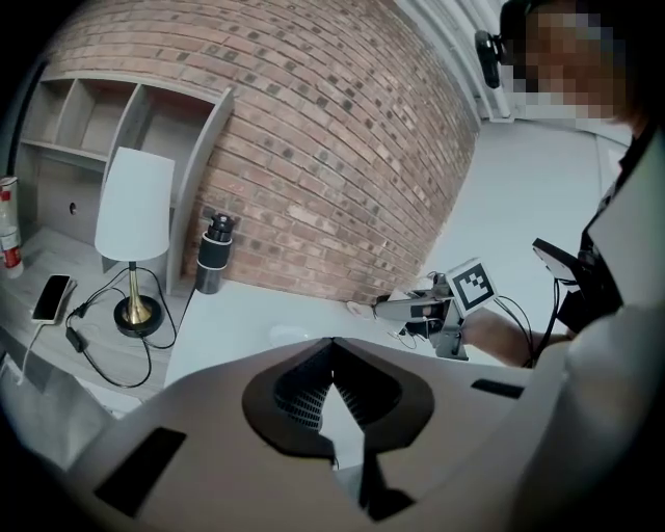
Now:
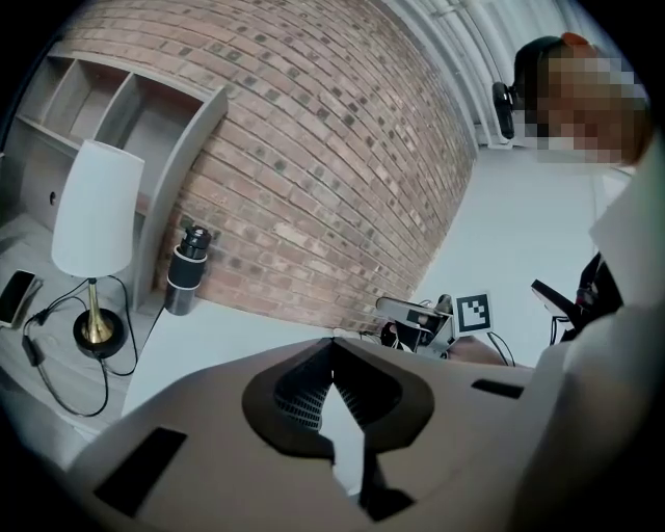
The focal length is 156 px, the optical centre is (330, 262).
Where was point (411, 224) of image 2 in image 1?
[416, 200]
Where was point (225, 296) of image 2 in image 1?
[248, 276]
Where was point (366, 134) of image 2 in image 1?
[364, 117]
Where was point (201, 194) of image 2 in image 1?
[219, 186]
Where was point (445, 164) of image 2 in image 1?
[446, 140]
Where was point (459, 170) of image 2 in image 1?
[462, 145]
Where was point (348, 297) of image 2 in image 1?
[359, 272]
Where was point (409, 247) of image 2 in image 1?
[415, 222]
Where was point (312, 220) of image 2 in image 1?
[321, 201]
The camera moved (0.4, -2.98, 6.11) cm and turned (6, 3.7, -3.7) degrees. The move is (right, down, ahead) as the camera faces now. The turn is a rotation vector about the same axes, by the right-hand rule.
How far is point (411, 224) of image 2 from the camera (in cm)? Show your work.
Same point in image 1: (416, 200)
Lens distortion: too large to triangulate
Estimated depth: about 80.9 cm
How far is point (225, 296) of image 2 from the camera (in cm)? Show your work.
Same point in image 1: (248, 276)
Lens distortion: too large to triangulate
Estimated depth: about 49.8 cm
